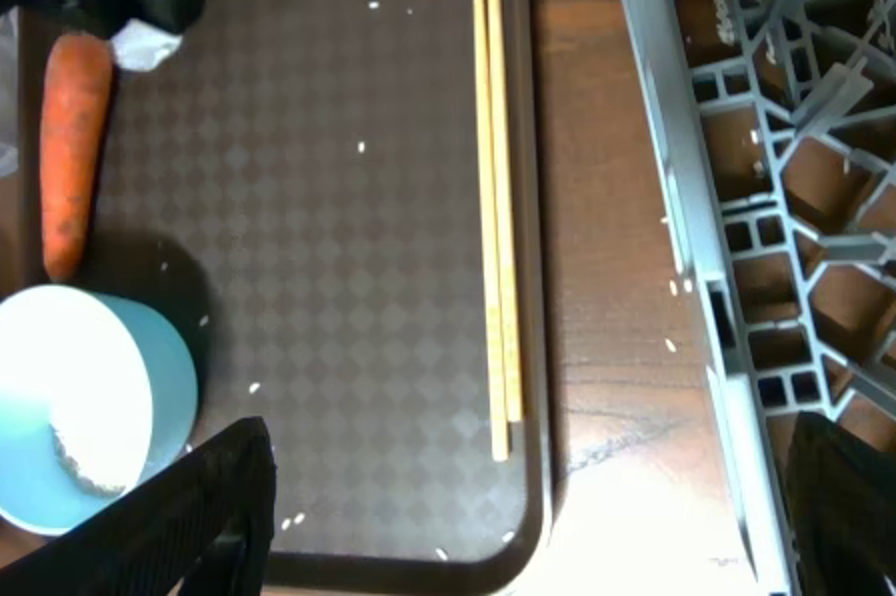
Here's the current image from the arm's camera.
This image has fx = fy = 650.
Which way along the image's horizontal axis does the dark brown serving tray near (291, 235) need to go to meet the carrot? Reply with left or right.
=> Left.
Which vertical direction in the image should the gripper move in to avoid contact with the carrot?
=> Down.
